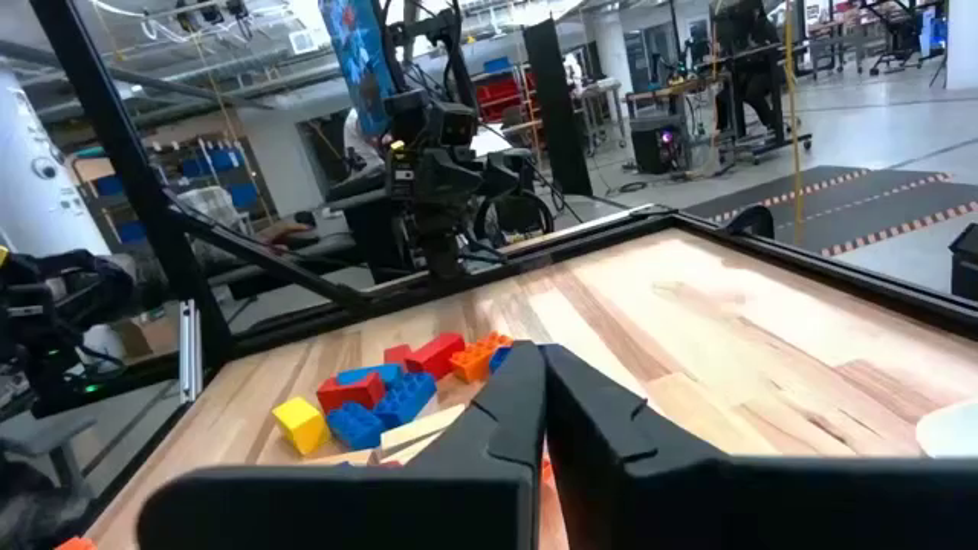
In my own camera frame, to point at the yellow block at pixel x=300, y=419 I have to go down.
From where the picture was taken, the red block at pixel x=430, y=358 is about 51.0 centimeters away.
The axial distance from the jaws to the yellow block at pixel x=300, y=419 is 28.5 centimeters.
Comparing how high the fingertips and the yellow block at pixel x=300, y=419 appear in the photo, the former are higher.
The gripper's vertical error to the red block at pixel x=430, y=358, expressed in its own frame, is 19.9 centimeters down.
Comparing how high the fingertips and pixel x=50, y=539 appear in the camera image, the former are higher.
